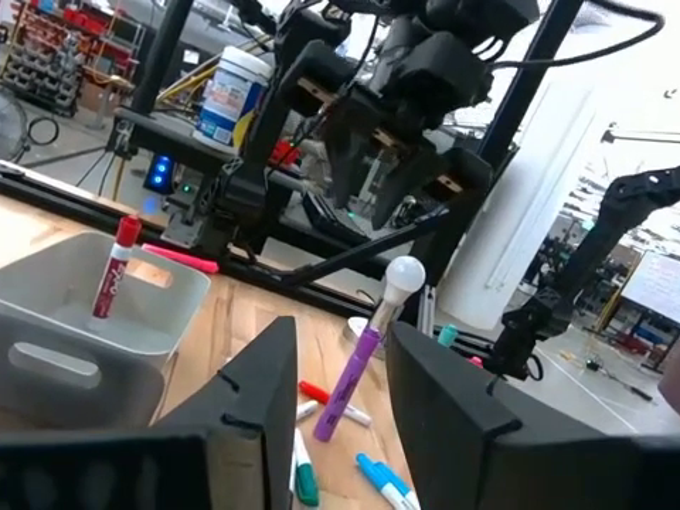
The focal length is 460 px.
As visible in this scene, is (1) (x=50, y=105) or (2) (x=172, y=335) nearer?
(2) (x=172, y=335)

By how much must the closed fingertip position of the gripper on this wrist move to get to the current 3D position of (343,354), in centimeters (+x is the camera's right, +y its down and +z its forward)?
(0.2, 11.3, 50.2)

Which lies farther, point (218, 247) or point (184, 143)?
point (184, 143)

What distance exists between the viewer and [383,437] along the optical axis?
1.455 feet

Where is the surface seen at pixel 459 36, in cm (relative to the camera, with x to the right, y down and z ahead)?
(8.8, -16.2, 34.6)

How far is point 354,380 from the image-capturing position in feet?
1.35

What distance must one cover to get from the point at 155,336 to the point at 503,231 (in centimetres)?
353.9

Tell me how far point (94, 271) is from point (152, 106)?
655mm

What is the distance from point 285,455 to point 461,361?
0.04 m

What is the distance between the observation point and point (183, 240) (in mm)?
700

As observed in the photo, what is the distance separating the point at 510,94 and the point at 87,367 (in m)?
0.69

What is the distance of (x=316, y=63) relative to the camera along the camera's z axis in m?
0.35

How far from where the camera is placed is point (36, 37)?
138.93 inches

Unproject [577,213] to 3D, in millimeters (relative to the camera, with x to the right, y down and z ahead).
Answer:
(2073, -366, 4179)

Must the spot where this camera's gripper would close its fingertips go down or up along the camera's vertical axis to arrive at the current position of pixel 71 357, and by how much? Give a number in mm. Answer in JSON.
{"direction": "down", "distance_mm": 44}

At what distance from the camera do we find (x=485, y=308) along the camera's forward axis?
149.98 inches

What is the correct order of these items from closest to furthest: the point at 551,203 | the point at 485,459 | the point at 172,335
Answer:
the point at 485,459 < the point at 172,335 < the point at 551,203

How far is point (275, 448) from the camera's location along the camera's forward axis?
0.07 meters

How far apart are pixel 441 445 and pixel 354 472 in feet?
1.09

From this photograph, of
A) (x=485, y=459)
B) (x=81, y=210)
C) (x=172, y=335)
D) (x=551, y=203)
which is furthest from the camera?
(x=551, y=203)

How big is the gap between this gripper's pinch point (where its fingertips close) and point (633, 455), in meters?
0.07

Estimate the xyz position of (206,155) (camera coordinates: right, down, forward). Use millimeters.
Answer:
(-268, -199, 899)

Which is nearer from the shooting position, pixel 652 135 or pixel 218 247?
pixel 218 247

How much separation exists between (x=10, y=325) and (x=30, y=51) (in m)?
4.34

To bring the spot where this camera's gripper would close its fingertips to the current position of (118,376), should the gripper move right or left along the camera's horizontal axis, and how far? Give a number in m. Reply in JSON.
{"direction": "left", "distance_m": 0.143}

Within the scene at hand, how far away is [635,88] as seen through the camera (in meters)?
3.86

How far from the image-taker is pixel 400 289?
67.1 cm
